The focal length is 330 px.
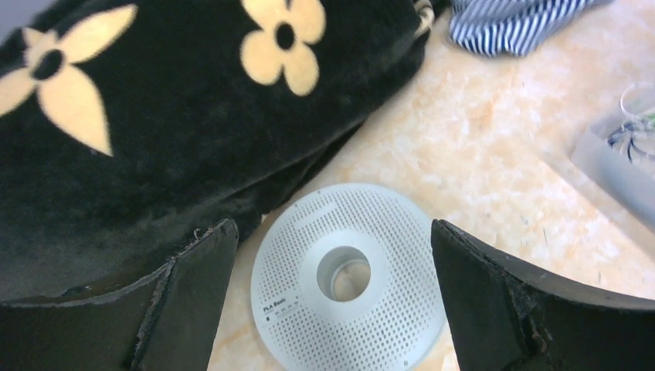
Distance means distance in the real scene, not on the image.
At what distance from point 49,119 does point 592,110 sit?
55.6cm

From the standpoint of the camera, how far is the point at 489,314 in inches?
3.65

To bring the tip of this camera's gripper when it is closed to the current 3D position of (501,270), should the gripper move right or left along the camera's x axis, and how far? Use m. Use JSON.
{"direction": "right", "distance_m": 0.046}

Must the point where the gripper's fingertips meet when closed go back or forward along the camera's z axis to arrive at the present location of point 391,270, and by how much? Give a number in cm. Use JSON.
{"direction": "forward", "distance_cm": 16.5}

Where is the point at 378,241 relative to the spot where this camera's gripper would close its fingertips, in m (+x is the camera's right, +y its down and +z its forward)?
(0.046, 0.036, 0.184)

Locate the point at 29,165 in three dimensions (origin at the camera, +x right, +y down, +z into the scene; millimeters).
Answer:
(-235, -16, 255)

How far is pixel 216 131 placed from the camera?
0.992 ft

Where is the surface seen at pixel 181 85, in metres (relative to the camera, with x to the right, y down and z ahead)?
(-0.131, -0.087, 0.288)

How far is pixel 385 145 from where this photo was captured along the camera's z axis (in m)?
0.462

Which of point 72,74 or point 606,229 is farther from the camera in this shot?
point 606,229

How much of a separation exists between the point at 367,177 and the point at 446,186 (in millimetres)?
102

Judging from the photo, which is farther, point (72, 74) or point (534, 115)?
point (534, 115)

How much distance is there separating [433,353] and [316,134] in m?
0.256

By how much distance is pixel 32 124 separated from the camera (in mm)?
260

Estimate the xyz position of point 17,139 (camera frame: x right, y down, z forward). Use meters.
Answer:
(-0.245, -0.036, 0.256)

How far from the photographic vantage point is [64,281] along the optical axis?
0.269 meters

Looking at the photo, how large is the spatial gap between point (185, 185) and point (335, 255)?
0.167m

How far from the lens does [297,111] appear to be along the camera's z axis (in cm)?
35.0

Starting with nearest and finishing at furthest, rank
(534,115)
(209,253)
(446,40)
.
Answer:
1. (209,253)
2. (534,115)
3. (446,40)

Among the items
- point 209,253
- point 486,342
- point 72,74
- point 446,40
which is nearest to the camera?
point 486,342

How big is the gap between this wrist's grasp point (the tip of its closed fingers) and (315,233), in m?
0.212

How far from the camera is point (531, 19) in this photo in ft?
1.467

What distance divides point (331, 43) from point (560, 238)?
31.5 centimetres

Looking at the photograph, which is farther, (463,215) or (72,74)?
(463,215)

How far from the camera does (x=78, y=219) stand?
0.263 m

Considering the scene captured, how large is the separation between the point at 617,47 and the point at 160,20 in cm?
54.1

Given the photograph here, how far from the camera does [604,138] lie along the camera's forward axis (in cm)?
37.1
